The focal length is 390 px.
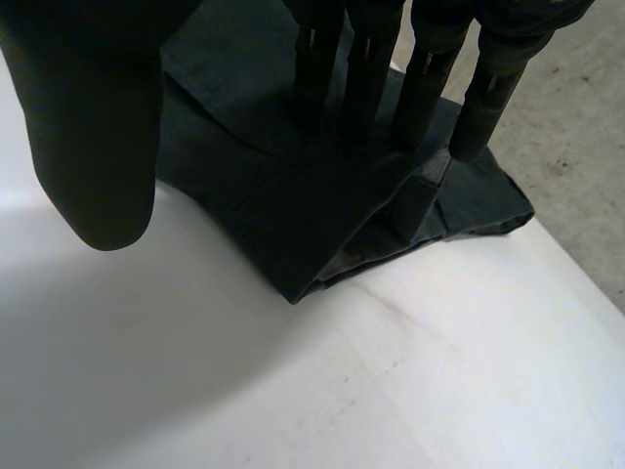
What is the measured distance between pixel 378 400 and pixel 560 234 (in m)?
0.52

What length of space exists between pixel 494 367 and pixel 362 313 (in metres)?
0.11

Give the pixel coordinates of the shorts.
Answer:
(294, 205)

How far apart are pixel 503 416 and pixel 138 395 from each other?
0.21 meters

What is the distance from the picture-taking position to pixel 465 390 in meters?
0.23

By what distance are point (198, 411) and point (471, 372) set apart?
0.17 metres

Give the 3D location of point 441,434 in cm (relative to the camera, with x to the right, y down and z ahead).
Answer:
(6.8, 10.5, 19.7)

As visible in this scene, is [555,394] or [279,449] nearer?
[279,449]

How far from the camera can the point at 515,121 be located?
0.59 meters

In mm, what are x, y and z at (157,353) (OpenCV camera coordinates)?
(-59, 47, 149)

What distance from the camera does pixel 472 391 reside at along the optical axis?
0.747 feet

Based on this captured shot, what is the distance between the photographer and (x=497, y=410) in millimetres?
228

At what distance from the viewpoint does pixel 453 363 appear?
234mm

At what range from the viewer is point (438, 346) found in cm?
23.7

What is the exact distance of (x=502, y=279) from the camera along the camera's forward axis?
0.34 m

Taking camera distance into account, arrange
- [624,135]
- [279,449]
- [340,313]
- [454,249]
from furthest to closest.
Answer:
[624,135], [454,249], [340,313], [279,449]

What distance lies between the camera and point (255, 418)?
15.3 centimetres

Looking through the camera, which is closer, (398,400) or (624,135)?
(398,400)
